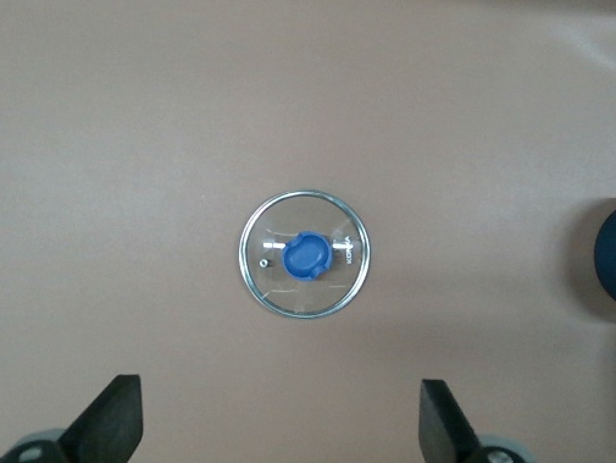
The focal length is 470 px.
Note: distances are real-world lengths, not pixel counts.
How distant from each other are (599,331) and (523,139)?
0.942 feet

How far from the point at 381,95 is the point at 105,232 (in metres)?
0.41

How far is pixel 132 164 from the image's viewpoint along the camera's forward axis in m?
0.63

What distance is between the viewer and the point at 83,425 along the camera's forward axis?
0.395 feet

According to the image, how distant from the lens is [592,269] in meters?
0.65

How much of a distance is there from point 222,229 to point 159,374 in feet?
0.69

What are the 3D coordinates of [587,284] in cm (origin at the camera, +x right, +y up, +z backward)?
(38.9, -7.3, -65.2)

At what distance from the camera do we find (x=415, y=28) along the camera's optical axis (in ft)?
2.11

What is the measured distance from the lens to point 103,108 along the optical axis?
24.63 inches

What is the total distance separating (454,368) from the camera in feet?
2.11

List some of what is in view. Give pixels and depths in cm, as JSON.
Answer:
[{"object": "lid", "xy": [305, 253], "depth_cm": 58.2}]

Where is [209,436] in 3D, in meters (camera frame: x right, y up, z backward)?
(-0.132, -0.273, -0.630)

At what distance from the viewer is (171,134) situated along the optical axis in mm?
630

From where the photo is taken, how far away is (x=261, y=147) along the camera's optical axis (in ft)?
2.08

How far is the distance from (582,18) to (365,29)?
1.014 ft
